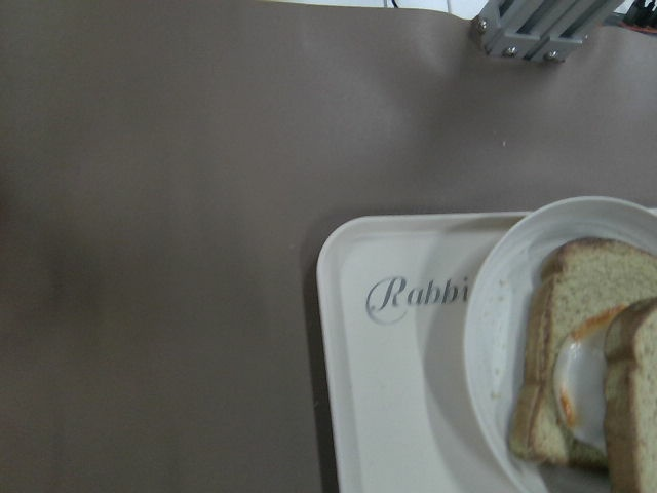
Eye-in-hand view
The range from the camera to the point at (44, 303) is 24.4 cm.
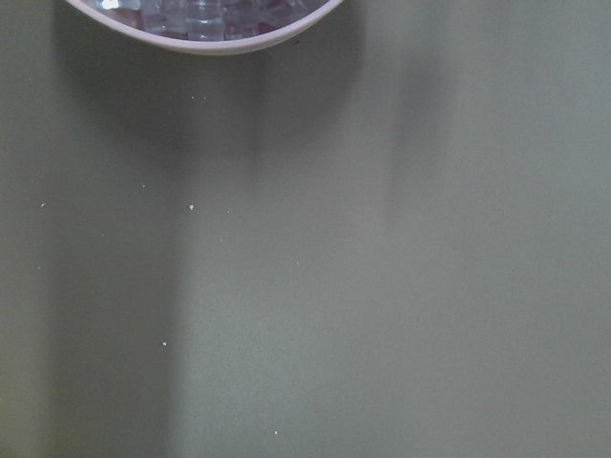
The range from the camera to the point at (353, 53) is 30.6 cm.
